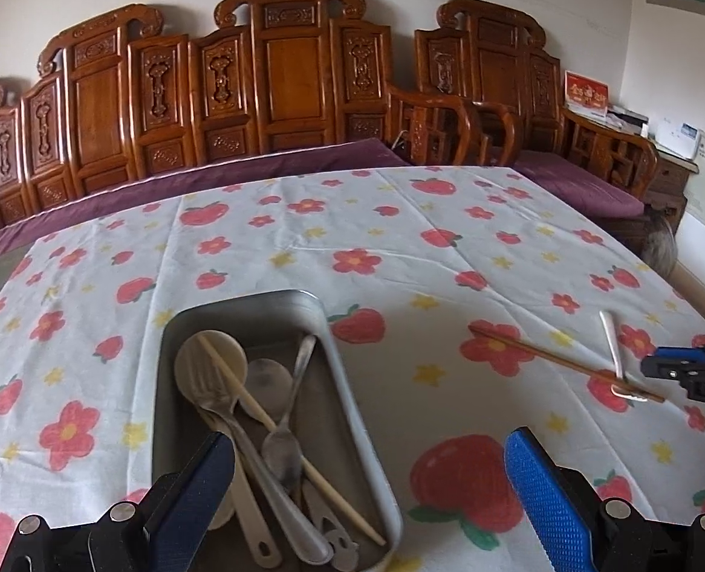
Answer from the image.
[request] At what distance from the camera does the fork located at (218,398) appear?
[reply] 23.8 cm
[request] The surface at (491,63) and the surface at (618,96): which of them is farther from the lens?
[reply] the surface at (618,96)
[request] How far does the white spoon located at (610,338) lie from the point of view of this shot?
[reply] 31.6 cm
[request] What's the depth of the surface at (401,322) in this frame?
[reply] 33.6 cm
[request] Which has the larger distance to the camera, the surface at (246,159) or the metal tray located at (253,302)?
[reply] the surface at (246,159)
[request] I want to know how far the surface at (132,477) is from the camera.
[reply] 20.4 cm
[request] Which one is more distant from the lens: the white tablecloth located at (431,235) or the pale chopstick located at (309,467)?
[reply] the white tablecloth
[request] Depth estimate for the brown chopstick located at (542,353), please.
[reply] 30.0 cm
